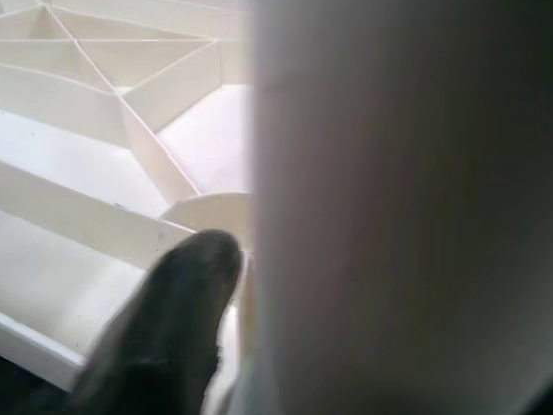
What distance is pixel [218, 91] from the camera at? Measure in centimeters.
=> 27.1 cm.
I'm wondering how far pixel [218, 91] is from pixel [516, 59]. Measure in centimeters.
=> 20.7 cm.
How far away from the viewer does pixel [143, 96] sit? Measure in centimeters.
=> 21.7 cm.
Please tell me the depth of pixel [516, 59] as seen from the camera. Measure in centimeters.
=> 9.3 cm.
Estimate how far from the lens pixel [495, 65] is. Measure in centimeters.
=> 7.9 cm.
